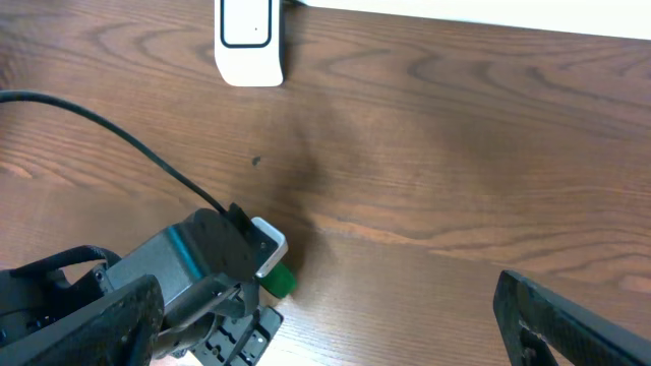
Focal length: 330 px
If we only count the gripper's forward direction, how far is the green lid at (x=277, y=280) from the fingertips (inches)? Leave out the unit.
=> 8.8
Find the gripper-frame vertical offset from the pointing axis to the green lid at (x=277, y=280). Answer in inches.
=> 7.4 down
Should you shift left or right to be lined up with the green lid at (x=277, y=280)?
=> left
